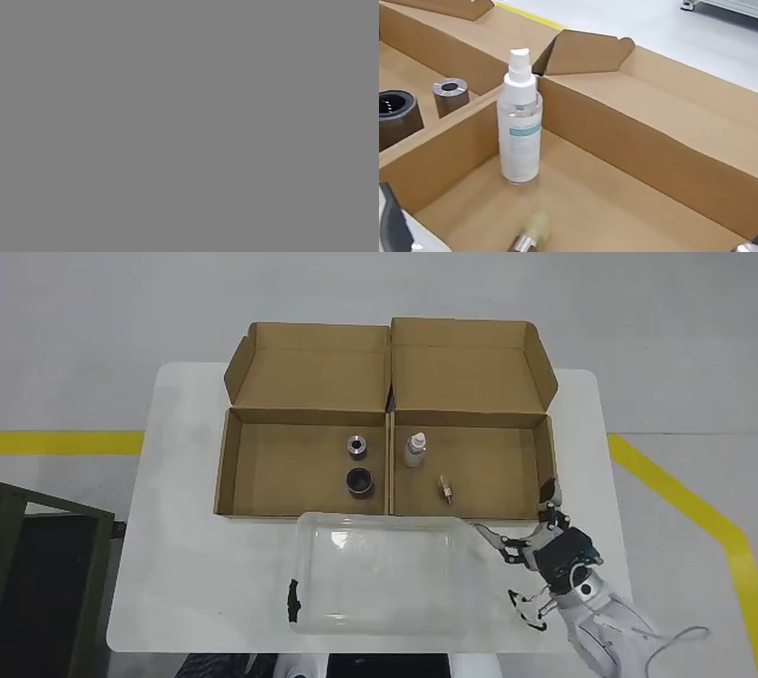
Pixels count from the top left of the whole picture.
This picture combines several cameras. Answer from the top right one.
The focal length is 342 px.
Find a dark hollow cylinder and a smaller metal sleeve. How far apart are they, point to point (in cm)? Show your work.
Dark hollow cylinder: pixel (391, 119), depth ≈ 30.6 cm
Smaller metal sleeve: pixel (451, 96), depth ≈ 36.4 cm
Gap across the image ≈ 4.5 cm
Depth gap = 36.4 - 30.6 = 5.8 cm
Straight-line distance = sqrt(gap across the image^2 + depth gap^2) = sqrt(4.5^2 + 5.8^2) = 7.3 cm
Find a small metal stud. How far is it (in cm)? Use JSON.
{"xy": [526, 245], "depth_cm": 27.8}
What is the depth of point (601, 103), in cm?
35.6
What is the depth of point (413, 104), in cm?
32.2
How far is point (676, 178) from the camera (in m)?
0.344
